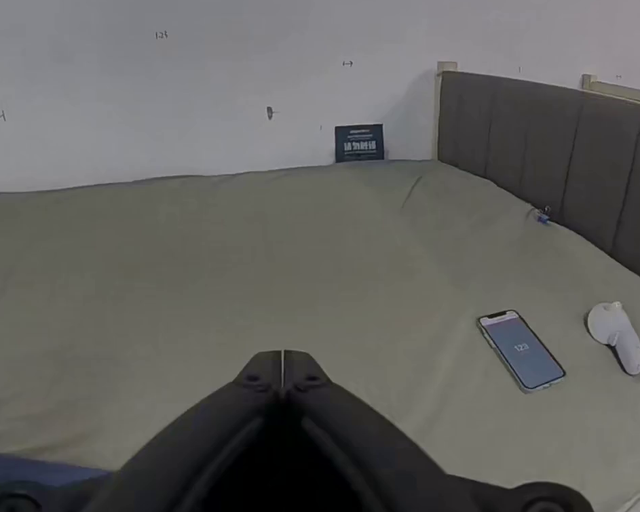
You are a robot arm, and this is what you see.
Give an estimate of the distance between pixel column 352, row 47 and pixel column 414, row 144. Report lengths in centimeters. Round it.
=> Around 42 centimeters
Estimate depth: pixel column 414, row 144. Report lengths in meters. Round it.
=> Around 1.36 meters
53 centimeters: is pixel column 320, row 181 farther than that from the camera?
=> Yes
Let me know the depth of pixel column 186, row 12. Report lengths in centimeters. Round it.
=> Around 98 centimeters
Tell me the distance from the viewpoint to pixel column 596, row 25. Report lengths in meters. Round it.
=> Around 1.27 meters
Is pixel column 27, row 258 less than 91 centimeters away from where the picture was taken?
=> Yes
